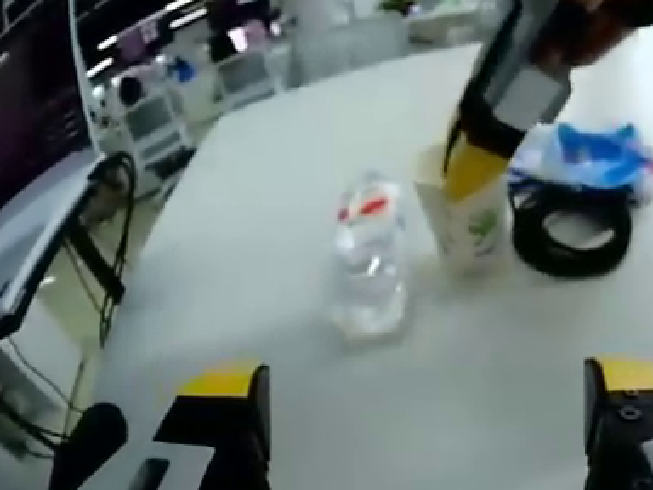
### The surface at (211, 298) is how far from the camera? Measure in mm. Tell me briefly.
The surface at (211, 298) is at a depth of 339 mm.

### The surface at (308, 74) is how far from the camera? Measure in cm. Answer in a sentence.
The camera is separated from the surface at (308, 74) by 136.7 cm.

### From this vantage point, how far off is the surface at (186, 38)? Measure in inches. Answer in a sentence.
The z-distance from the camera to the surface at (186, 38) is 177.4 in.

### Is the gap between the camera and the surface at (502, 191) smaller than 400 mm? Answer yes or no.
yes

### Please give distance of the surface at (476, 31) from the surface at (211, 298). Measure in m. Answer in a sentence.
The vector from the surface at (476, 31) to the surface at (211, 298) has a length of 3.362 m.

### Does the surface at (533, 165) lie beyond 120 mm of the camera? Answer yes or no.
yes

